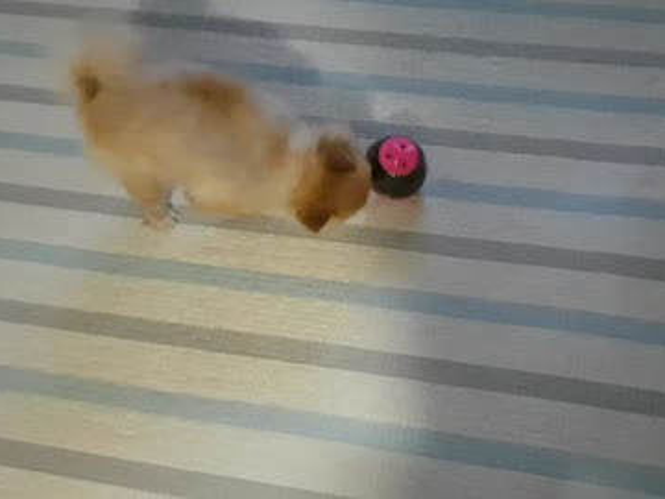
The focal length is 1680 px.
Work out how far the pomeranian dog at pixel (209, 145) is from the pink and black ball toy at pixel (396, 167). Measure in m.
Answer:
About 0.27 meters.
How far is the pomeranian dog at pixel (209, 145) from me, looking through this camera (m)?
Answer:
About 1.99 meters.
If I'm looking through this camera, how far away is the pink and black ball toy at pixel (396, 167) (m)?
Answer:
About 2.14 meters.
